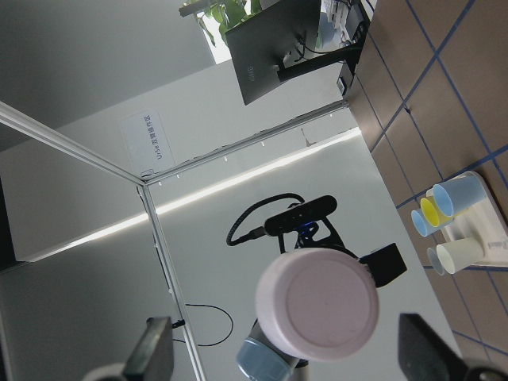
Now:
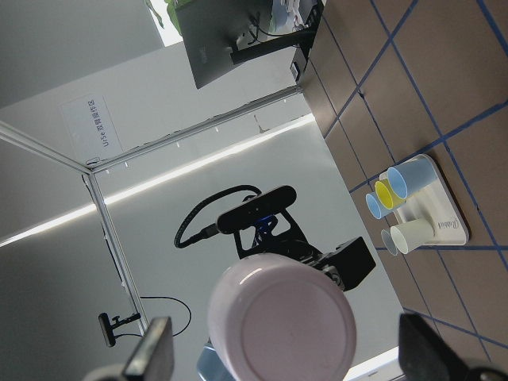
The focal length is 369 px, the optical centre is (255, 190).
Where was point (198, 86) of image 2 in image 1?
[246, 103]
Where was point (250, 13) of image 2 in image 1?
[296, 31]
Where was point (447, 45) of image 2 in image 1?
[494, 62]
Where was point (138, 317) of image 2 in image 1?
[183, 323]
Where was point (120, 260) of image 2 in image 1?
[168, 268]
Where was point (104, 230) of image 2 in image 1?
[154, 239]
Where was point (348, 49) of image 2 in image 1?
[394, 65]
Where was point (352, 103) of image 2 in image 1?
[398, 118]
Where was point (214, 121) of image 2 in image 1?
[261, 136]
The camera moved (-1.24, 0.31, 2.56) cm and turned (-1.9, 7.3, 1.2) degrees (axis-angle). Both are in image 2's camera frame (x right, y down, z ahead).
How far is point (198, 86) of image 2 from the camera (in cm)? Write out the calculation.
Match in image 1: (246, 103)
Lens distortion: small
Without the rotation = (246, 103) rotated by (1.9, -7.3, -1.2) degrees = (196, 90)
Shift in y = 90 - 86 = 4 px, too small to triangulate
Depth: about 143.2 cm
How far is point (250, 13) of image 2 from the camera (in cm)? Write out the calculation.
Match in image 1: (296, 31)
Lens distortion: small
Without the rotation = (296, 31) rotated by (1.9, -7.3, -1.2) degrees = (246, 17)
Shift in x = 246 - 250 = -4 px, too small to triangulate
Depth: about 117.9 cm
